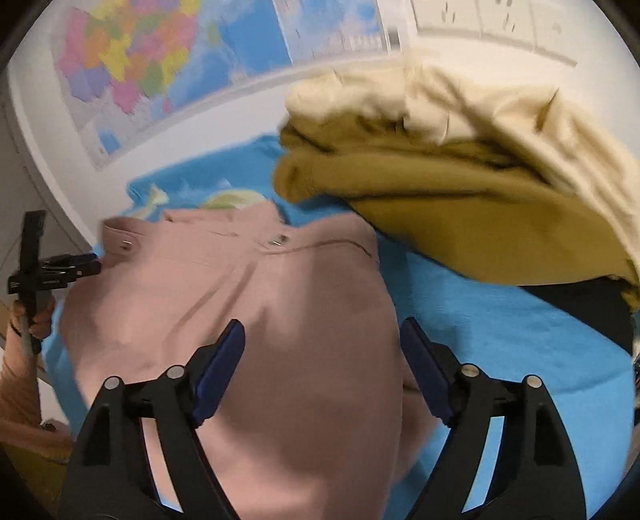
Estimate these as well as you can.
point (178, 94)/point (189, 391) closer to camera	point (189, 391)
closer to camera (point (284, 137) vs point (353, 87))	point (353, 87)
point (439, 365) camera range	7.3 centimeters
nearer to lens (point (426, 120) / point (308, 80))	point (426, 120)
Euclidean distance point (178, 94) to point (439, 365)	54.4 centimeters
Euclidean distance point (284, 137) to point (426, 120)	16.9 centimeters
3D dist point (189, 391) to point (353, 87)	24.9 centimeters
